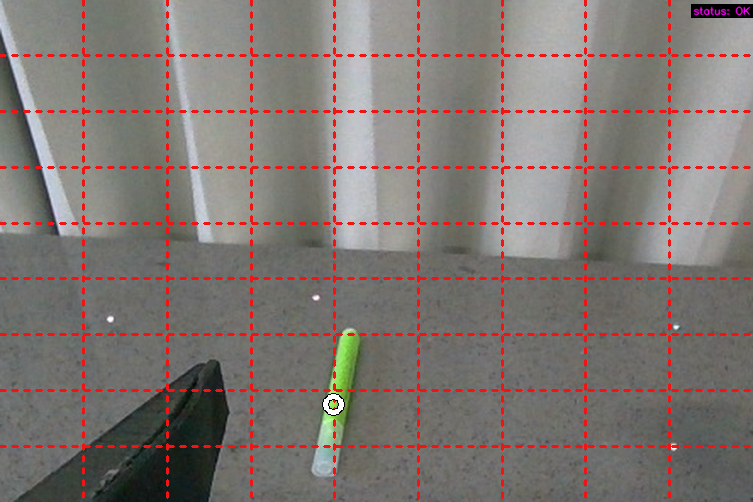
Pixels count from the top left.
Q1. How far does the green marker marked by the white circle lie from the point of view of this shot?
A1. Roughly 46.7 centimetres from the viewpoint.

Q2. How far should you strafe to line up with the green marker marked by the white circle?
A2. Close to 7.5 centimetres to the left.

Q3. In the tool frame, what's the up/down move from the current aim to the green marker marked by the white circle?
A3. Estimate: 25.7 centimetres down.

